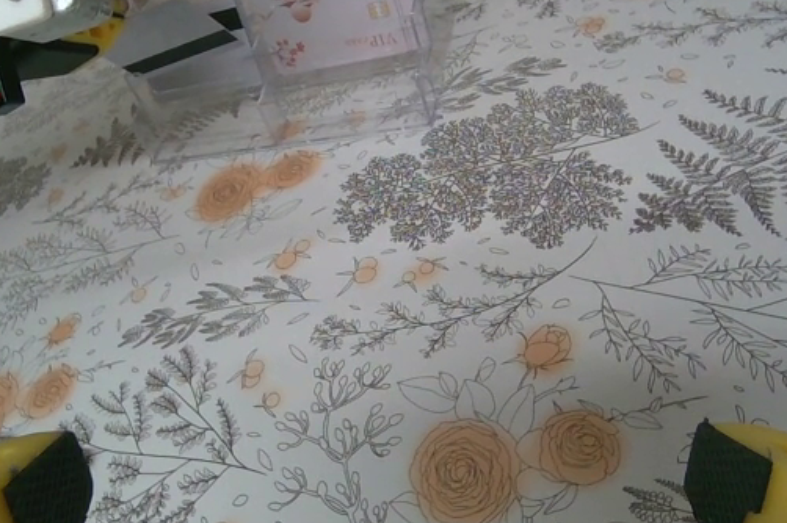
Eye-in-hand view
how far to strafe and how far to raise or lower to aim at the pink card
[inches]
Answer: 0.9 inches left, then 1.3 inches up
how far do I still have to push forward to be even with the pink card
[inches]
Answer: around 11.4 inches
